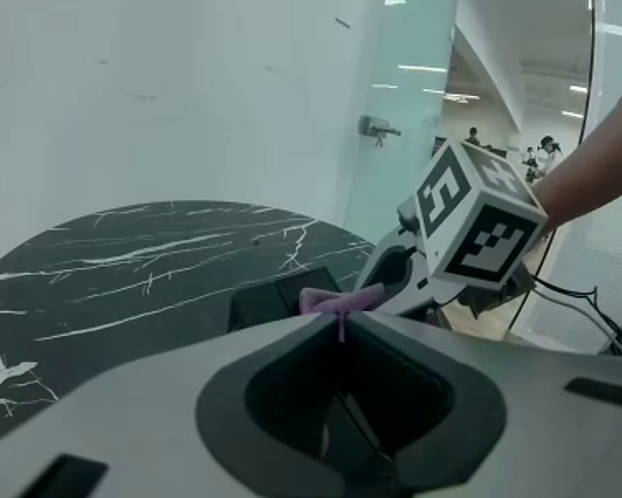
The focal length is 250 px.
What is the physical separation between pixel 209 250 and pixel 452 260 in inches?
17.90

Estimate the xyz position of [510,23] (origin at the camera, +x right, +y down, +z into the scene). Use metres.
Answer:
(2.486, -2.707, 1.710)

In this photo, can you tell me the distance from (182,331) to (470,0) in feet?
9.875

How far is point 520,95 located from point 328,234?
5.161 m

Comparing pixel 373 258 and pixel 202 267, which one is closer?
pixel 373 258

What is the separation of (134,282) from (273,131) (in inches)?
25.18

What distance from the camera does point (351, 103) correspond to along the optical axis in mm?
938

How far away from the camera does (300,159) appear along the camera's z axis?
914mm

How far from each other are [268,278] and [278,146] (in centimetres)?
56.2

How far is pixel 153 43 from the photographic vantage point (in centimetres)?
45.2

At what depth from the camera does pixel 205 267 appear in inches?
17.52

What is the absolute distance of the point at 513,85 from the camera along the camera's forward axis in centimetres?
278.7

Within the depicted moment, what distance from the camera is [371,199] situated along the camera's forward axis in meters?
1.278

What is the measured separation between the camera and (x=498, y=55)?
2098 millimetres

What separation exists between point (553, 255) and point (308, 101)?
208.6 centimetres

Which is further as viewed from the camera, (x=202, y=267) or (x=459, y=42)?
(x=459, y=42)

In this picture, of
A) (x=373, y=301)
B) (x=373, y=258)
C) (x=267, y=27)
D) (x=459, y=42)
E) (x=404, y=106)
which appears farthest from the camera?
(x=459, y=42)

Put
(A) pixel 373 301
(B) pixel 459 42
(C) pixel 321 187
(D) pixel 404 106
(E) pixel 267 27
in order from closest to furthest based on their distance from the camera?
(A) pixel 373 301, (E) pixel 267 27, (C) pixel 321 187, (D) pixel 404 106, (B) pixel 459 42

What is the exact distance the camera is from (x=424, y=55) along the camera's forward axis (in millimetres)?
1068

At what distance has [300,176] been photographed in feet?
3.110

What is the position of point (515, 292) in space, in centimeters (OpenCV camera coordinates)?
(18.3, 4.8, 18.9)

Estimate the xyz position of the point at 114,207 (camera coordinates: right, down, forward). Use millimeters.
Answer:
(-528, -87, 586)
